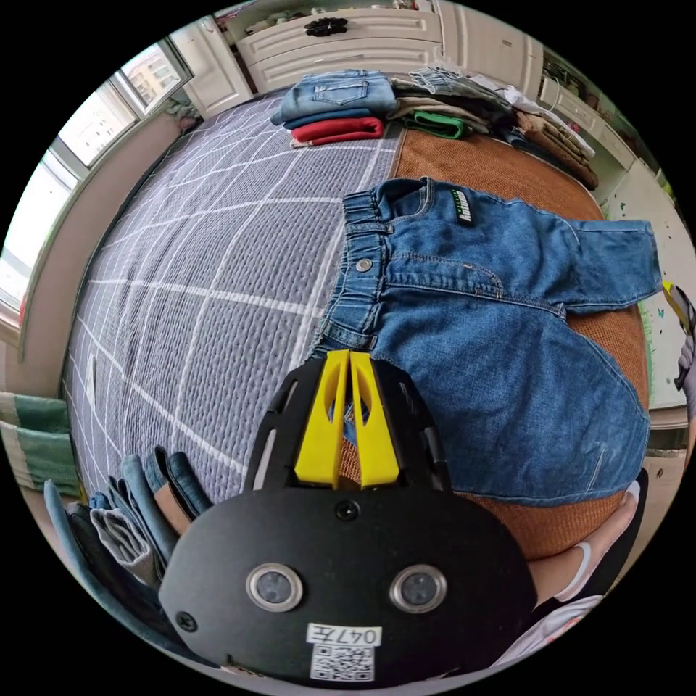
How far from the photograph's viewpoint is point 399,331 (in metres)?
0.201

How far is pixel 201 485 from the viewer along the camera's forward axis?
0.204 metres

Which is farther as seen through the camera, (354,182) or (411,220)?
(354,182)

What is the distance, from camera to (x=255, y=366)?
0.231m

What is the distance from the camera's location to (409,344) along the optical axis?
19.8 cm

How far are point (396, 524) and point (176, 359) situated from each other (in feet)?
1.184

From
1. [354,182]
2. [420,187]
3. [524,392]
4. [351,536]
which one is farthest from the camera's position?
[354,182]

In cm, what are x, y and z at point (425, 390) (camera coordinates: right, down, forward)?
(7.5, 3.6, 18.8)

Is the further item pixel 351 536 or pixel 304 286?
pixel 304 286

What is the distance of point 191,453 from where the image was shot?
0.220m

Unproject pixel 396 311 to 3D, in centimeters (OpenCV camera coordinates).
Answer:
(5.1, -4.5, 21.0)

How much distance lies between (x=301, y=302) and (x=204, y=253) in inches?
9.71

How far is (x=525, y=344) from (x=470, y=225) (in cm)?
17.3

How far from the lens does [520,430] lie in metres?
0.176

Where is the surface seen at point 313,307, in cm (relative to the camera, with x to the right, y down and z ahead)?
(-4.3, -5.6, 23.9)

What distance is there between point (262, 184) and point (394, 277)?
0.389 meters

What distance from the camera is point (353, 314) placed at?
0.210 metres

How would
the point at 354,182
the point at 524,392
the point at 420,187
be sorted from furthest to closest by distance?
the point at 354,182, the point at 420,187, the point at 524,392

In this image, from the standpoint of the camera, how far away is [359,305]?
21.1cm

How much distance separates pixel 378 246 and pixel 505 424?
9.86 inches

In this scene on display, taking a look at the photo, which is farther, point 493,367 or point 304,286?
point 304,286

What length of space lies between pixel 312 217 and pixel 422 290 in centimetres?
20.8

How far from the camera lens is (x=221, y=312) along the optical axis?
0.255 m
